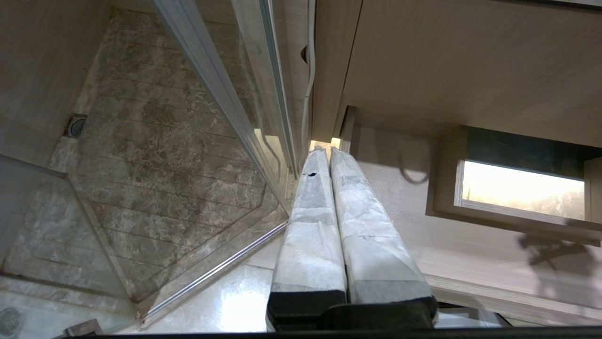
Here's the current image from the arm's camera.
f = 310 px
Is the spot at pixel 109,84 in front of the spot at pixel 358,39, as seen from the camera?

No.

